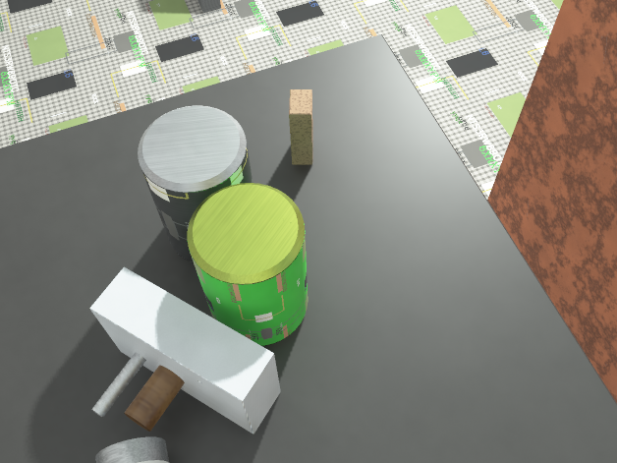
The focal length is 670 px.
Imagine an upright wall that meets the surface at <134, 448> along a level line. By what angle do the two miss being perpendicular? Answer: 16°
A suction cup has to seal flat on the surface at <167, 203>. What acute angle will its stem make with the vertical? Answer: 90°
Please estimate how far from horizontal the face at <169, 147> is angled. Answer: 0°
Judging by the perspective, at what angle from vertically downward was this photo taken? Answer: 31°
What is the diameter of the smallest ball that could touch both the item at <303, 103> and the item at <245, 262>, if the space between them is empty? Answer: 3.7 inches
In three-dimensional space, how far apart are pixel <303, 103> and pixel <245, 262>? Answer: 6.9 inches
